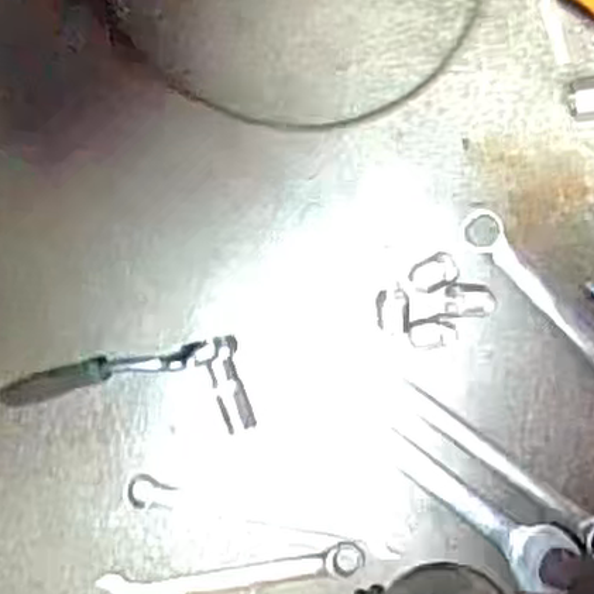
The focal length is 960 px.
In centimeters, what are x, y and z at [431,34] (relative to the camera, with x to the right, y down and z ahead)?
(8.8, -17.2, 62.3)

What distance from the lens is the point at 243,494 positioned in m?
0.629

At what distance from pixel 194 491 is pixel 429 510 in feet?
0.502

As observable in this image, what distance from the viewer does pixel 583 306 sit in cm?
60.3

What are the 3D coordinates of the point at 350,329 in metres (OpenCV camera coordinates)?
(0.035, 0.021, 0.626)

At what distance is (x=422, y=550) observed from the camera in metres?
0.611

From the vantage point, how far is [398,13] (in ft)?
2.056

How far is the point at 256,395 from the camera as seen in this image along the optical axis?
630 mm

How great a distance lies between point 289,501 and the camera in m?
0.625

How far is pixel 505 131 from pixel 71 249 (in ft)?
0.971

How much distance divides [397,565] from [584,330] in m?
0.190

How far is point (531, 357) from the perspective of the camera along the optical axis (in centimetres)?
60.8

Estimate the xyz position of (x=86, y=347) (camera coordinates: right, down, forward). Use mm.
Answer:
(-137, 33, 635)

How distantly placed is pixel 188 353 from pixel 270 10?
234 millimetres

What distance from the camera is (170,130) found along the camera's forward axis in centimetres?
64.4

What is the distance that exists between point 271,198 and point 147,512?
8.70 inches

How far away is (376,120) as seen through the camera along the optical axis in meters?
0.627

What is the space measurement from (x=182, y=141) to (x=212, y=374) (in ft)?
0.513
